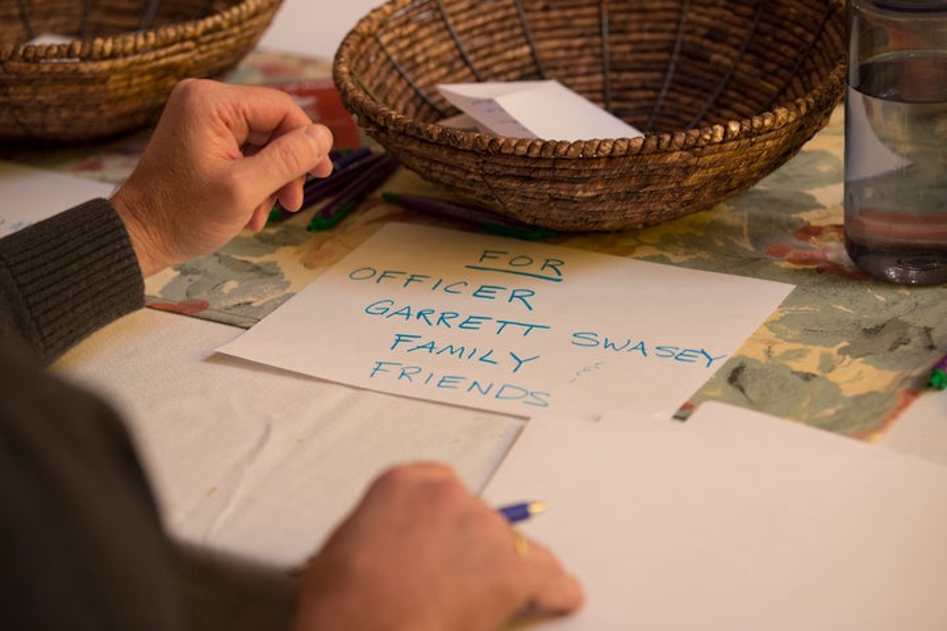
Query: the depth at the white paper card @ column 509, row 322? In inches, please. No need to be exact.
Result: Around 40 in.
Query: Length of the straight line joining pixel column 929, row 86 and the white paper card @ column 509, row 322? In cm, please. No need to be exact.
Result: Around 27 cm.
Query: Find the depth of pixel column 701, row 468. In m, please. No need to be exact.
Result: Around 0.88 m.
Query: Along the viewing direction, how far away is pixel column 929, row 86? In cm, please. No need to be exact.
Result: Around 98 cm.
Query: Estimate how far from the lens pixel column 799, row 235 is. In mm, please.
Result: Around 1089 mm.
